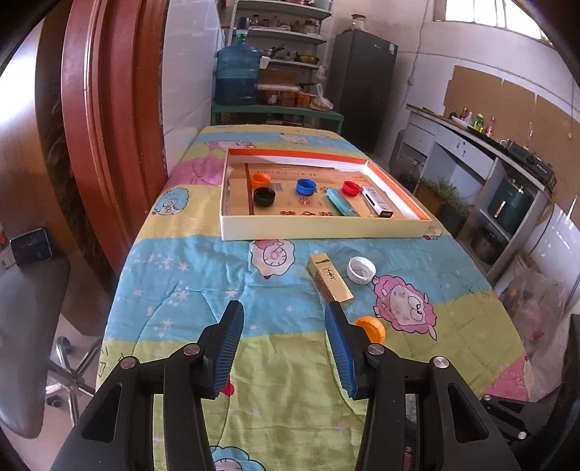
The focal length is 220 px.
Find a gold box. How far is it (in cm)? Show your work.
Location: (329, 277)
Endpoints: (316, 286), (338, 272)
Apparent span = √((338 − 316)² + (286 − 272)²) = 26 px
Real span ≈ 2.5 cm
Distance = focal length × real span ÷ apparent span = 220 × 2.5 ÷ 26 = 21.2 cm
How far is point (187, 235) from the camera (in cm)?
24.3
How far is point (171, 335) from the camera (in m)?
0.155
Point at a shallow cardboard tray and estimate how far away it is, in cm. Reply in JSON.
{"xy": [326, 232], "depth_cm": 26.2}
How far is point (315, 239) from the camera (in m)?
0.266
